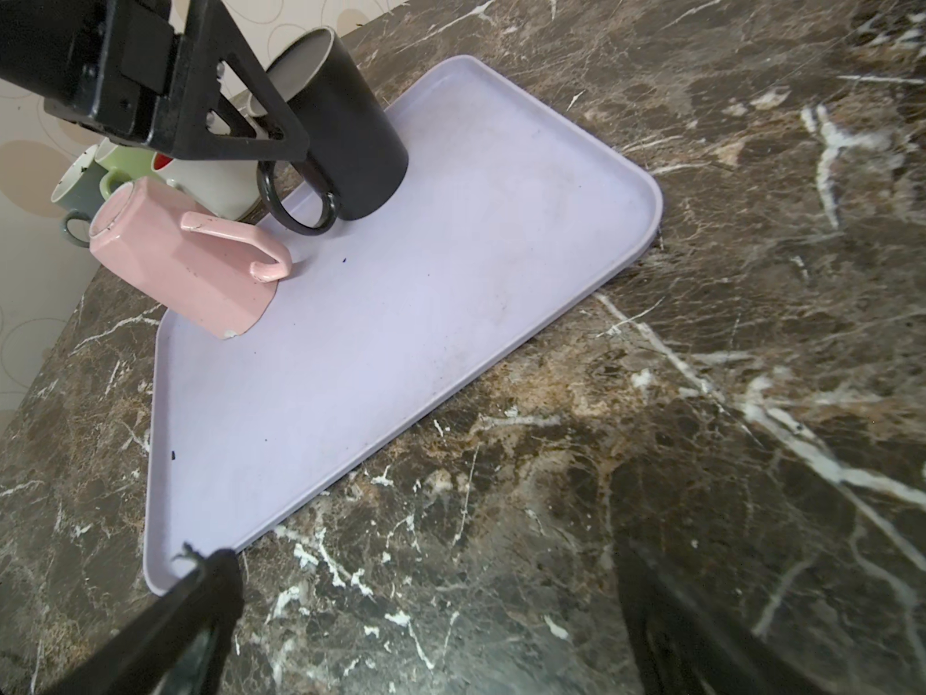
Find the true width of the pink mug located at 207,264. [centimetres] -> 7.4 cm.
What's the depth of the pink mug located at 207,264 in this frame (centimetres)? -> 29.1 cm.
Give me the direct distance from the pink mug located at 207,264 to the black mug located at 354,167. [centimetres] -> 12.9 cm.
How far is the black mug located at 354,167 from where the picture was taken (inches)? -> 11.4 in.
